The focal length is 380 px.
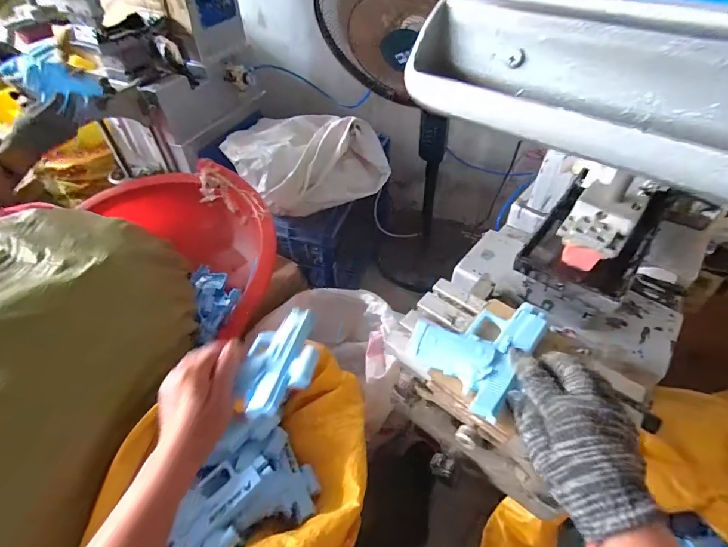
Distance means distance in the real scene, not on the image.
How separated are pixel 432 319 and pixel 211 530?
0.349 meters

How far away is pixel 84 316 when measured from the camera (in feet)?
1.591

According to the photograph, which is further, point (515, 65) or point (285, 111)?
point (285, 111)

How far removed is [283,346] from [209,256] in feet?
2.468

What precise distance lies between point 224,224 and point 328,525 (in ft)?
2.875

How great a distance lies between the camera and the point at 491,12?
0.597ft

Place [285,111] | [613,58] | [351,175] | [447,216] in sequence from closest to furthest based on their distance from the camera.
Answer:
[613,58] < [351,175] < [285,111] < [447,216]

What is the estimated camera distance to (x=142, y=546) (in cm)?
31.5

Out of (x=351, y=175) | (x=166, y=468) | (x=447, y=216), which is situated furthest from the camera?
(x=447, y=216)

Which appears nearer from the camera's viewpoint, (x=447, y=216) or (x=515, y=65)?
(x=515, y=65)

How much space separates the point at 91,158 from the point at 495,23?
175.4 cm

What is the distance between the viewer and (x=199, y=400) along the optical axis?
0.341m

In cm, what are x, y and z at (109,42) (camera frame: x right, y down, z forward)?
(-71.9, -65.3, 106.2)

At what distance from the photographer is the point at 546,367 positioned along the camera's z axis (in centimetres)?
34.4

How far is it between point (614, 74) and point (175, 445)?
1.314ft

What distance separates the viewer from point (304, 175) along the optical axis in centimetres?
105.4

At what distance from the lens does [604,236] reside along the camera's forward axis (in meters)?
0.404

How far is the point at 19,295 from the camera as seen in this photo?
0.463 metres

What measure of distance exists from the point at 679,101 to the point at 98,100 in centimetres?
121.2

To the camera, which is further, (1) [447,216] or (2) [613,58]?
(1) [447,216]

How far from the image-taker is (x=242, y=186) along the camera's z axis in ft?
3.072

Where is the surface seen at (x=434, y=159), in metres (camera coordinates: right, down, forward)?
(0.246, -0.400, 1.317)

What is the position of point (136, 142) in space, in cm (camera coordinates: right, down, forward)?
(-79.7, -46.0, 131.9)
